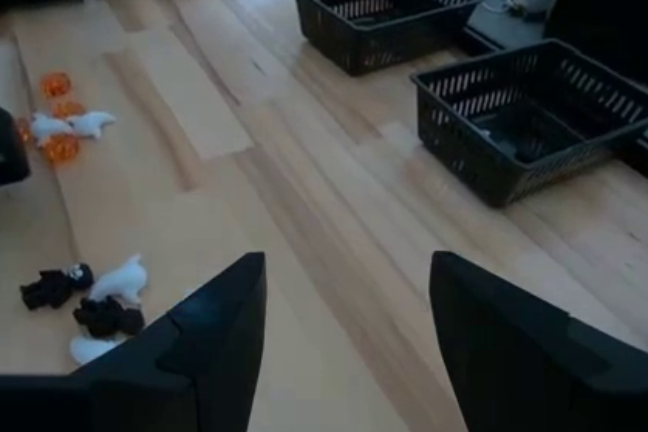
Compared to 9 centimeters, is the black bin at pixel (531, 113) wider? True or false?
True
